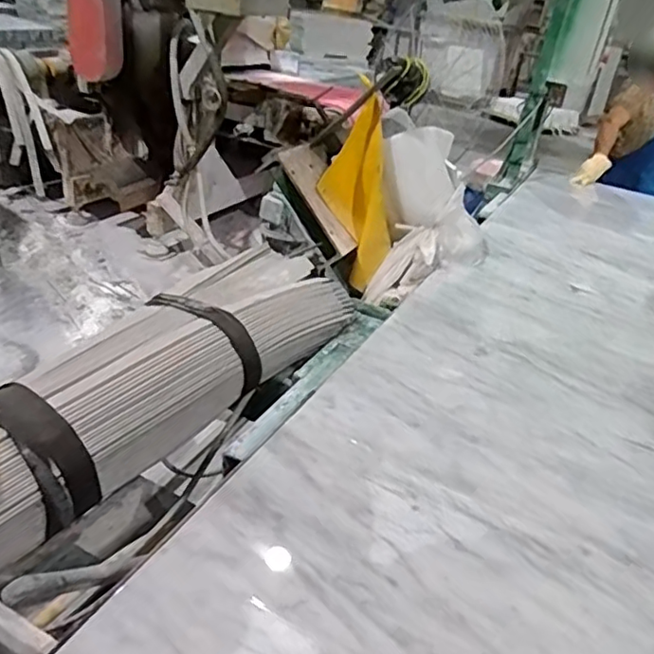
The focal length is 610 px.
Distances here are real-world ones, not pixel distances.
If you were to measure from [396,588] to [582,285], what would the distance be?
1.081 m

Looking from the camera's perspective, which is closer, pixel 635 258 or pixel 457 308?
pixel 457 308

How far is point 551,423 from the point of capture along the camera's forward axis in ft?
3.278

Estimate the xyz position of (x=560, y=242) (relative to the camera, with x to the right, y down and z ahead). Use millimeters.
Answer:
(684, -248, 1780)

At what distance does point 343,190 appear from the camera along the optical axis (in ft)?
4.846

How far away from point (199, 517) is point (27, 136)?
215.5cm

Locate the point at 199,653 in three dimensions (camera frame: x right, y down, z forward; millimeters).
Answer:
(-126, 324, 603)

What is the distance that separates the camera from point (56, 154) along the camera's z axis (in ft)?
8.103

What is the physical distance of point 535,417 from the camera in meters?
1.009

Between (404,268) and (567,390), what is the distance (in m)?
0.540

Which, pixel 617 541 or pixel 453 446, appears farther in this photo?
pixel 453 446

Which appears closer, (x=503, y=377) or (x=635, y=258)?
(x=503, y=377)

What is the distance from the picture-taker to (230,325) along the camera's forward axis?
1.184m

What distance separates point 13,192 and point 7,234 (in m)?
0.292

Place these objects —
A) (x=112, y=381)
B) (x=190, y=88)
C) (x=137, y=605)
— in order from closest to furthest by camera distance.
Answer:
(x=137, y=605) → (x=112, y=381) → (x=190, y=88)

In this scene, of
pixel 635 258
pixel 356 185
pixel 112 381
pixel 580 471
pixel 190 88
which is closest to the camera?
pixel 580 471

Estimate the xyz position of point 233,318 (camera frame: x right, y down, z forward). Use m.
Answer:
(-0.184, -0.016, 1.201)

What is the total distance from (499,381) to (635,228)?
3.778 ft

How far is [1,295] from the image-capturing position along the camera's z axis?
220.8cm

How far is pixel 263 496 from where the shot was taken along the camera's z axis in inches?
31.15

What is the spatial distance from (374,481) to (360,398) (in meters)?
0.185

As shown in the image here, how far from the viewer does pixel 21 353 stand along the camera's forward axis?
202.4 cm

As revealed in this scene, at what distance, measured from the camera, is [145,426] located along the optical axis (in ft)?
3.350
